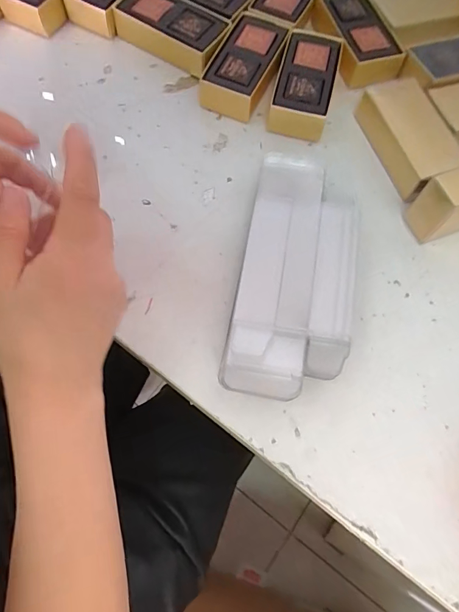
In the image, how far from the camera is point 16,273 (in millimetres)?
212

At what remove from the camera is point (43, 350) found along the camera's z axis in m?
0.219

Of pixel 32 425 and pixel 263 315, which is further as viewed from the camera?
pixel 263 315

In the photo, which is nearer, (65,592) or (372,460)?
(65,592)

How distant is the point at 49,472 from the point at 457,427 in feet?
0.937

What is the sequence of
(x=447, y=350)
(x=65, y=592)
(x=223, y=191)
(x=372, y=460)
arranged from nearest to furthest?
1. (x=65, y=592)
2. (x=372, y=460)
3. (x=447, y=350)
4. (x=223, y=191)

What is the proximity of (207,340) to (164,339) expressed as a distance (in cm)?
3.4

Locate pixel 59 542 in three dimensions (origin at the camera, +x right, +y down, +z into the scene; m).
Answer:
(-0.094, 0.132, 0.224)

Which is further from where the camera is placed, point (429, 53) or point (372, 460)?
point (429, 53)

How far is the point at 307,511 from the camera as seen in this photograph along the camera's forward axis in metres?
0.909

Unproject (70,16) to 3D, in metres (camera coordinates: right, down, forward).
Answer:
(-0.171, -0.312, 0.435)

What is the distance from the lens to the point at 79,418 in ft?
0.776

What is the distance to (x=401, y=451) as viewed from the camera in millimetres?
298

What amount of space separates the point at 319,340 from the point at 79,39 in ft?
1.371

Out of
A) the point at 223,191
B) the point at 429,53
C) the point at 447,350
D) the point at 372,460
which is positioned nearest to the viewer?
the point at 372,460

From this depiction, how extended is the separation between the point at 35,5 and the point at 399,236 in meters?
0.443

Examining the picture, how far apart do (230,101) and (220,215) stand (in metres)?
0.122

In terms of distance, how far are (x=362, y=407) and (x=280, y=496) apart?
2.353ft

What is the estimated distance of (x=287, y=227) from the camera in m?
0.331

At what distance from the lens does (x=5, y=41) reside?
1.519 feet

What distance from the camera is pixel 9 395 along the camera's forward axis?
8.75 inches

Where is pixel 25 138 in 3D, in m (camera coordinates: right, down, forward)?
(-0.114, -0.094, 0.225)

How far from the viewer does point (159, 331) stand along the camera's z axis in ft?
1.054
